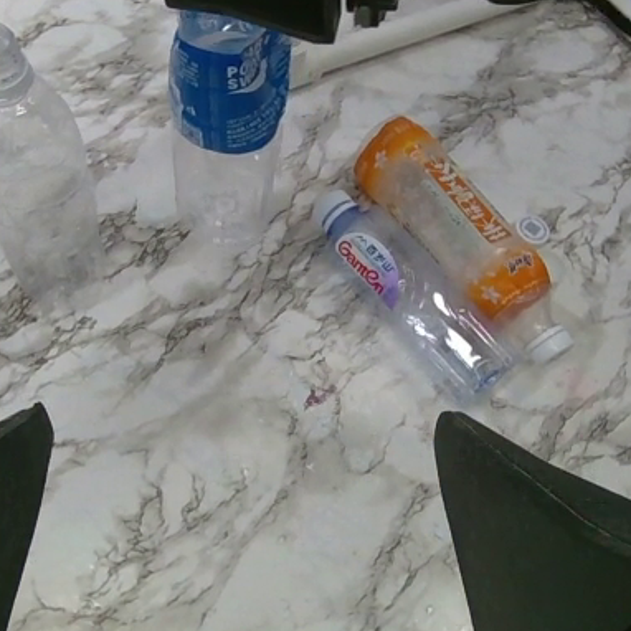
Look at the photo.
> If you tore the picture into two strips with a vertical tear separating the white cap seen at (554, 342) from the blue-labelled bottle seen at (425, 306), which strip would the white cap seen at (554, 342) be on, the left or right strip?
right
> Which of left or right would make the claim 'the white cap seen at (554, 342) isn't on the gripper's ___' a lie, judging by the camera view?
right
